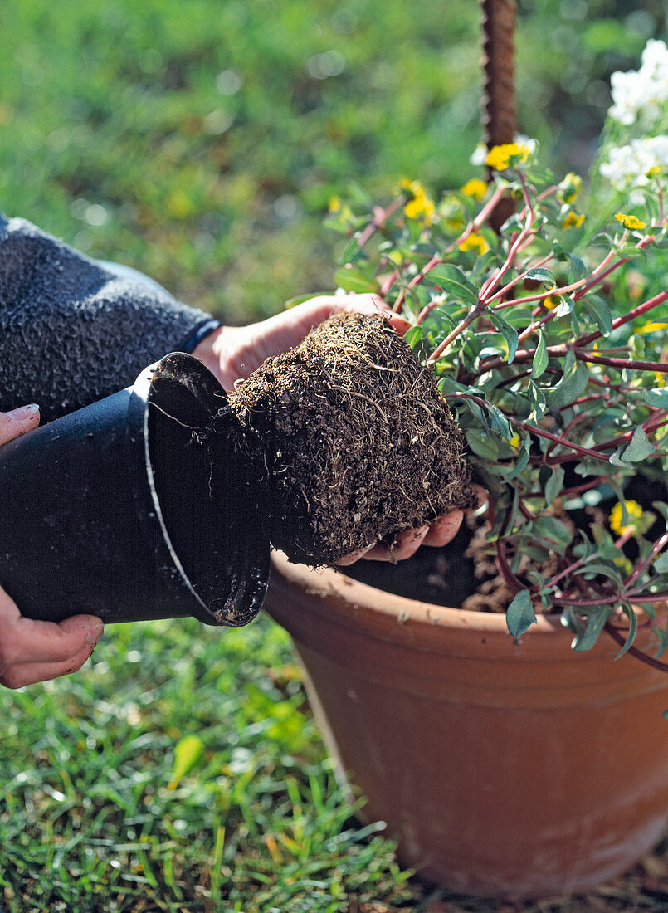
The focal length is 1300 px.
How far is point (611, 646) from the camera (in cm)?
68.1
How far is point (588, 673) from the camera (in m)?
0.693
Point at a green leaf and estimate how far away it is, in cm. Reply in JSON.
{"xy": [568, 383], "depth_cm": 63.6}
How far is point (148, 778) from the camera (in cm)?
84.4
